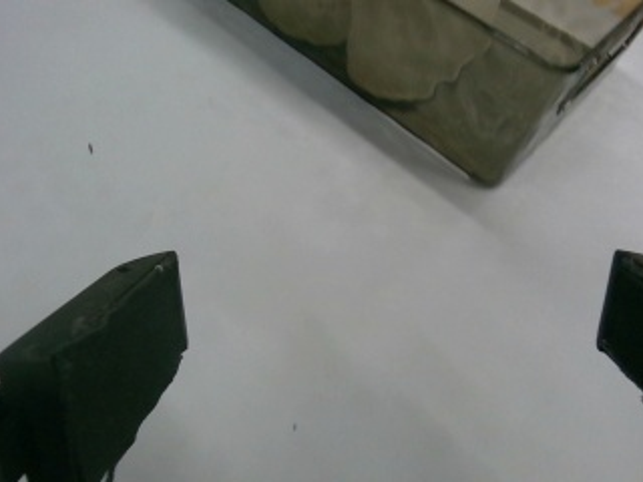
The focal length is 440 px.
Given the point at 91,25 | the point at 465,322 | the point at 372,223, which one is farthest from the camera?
the point at 91,25

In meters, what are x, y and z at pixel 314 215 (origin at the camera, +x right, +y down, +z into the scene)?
(-0.003, -0.012, 0.209)

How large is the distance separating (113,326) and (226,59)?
0.224m

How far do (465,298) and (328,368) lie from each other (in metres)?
0.068

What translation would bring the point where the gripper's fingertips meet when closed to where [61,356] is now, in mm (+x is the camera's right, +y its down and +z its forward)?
(-51, 9, -51)

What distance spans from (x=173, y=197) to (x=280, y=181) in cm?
5.1

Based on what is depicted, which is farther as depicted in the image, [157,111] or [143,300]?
[157,111]

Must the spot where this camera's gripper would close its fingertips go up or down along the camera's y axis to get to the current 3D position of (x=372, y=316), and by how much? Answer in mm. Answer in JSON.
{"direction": "down", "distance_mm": 26}

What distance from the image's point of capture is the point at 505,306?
0.618 feet

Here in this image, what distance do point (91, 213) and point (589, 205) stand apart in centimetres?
24.3

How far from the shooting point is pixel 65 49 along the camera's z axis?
26.0 centimetres

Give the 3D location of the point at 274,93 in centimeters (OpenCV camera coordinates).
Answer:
(-2.6, -8.2, 24.6)

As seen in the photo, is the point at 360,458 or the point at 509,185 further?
the point at 509,185

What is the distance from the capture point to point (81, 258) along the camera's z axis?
0.198m

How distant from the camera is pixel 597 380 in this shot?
0.569ft

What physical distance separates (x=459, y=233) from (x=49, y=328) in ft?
0.576

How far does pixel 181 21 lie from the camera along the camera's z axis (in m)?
0.274

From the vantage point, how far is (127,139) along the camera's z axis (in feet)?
0.752

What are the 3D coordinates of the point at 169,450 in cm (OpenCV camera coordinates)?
(-5.5, 7.6, 16.2)

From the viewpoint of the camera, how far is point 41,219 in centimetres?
20.6

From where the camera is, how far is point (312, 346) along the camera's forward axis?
18.0cm

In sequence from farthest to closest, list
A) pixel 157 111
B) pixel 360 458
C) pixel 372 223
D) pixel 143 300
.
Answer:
pixel 157 111 > pixel 372 223 > pixel 360 458 > pixel 143 300

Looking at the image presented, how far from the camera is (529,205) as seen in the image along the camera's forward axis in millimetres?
213

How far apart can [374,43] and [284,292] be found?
4.96 inches

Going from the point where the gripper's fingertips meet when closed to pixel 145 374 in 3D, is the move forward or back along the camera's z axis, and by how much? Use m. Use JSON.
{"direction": "back", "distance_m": 0.032}

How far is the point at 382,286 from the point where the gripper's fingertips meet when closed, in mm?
83
